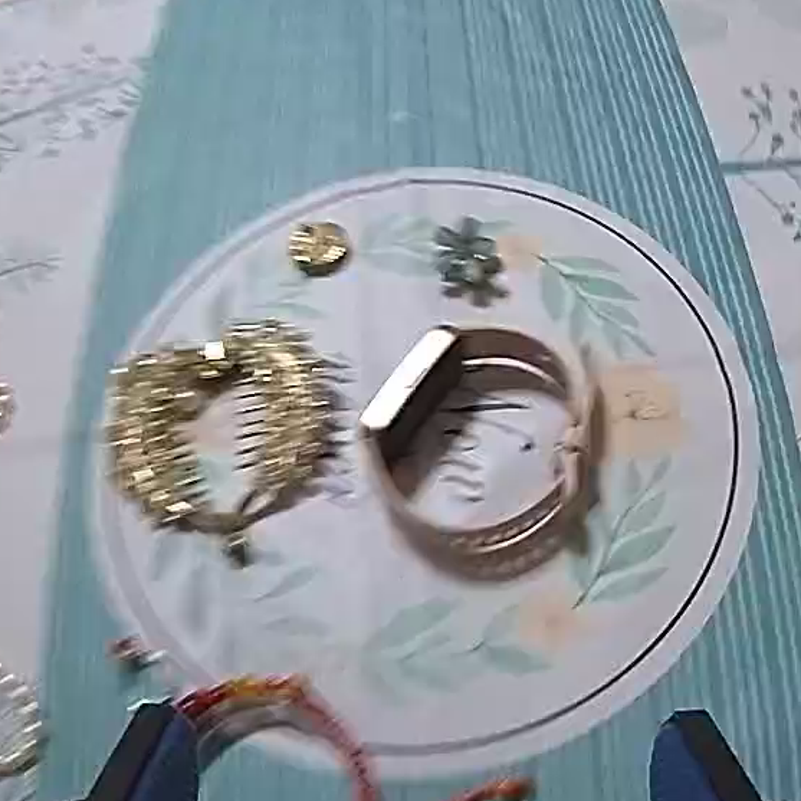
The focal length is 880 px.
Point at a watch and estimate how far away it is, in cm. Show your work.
Location: (449, 357)
Edges: (462, 570), (489, 327)
Size in the image = √((489 − 462)² + (570 − 327)²) = 244 px
Real size ≈ 7.4 cm
Distance = focal length × real size / size in the image = 880 × 7.4 / 244 = 26.7 cm
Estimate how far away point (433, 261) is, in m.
0.286
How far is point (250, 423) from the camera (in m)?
0.270
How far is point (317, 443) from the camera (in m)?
0.265
